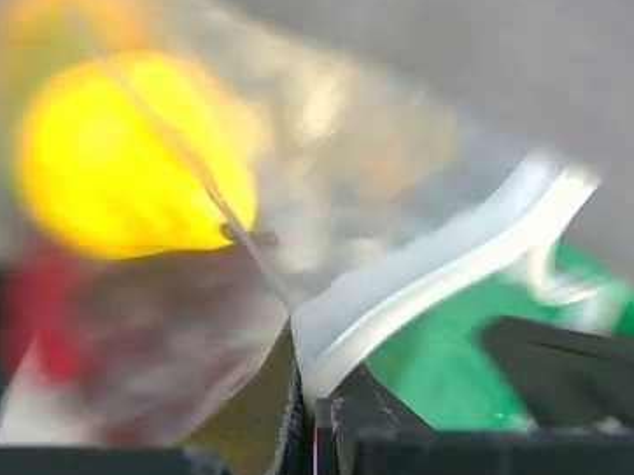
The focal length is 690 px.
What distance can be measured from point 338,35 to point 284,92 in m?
0.053

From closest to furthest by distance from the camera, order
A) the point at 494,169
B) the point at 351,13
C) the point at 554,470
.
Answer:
the point at 554,470
the point at 351,13
the point at 494,169

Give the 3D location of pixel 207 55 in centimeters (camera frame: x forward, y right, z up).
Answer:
(40.3, -6.4, 10.6)

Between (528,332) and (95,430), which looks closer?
(528,332)

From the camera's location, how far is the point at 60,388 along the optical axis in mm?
375

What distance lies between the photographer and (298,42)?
0.430 meters

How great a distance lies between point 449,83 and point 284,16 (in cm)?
13.6

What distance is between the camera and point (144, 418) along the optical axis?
39.3 centimetres

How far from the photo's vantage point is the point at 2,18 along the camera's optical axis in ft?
1.139

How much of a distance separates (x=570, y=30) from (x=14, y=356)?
18.33 inches

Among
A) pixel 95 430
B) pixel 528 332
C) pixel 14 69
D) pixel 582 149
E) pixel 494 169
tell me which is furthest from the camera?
pixel 582 149

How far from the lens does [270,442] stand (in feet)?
0.271

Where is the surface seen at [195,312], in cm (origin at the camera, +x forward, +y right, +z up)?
(39.9, -7.0, -4.4)

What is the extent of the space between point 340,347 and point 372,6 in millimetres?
371

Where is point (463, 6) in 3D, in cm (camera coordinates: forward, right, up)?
(49.1, 10.5, 16.5)

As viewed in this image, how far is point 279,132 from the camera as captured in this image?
17.03 inches

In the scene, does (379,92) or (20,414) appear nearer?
(20,414)

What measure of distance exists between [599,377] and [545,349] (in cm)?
2.0

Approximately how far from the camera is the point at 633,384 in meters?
0.227

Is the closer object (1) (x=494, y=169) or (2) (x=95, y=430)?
(2) (x=95, y=430)

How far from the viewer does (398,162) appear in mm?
480

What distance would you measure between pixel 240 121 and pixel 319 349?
311mm

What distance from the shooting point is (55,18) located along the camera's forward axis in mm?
360
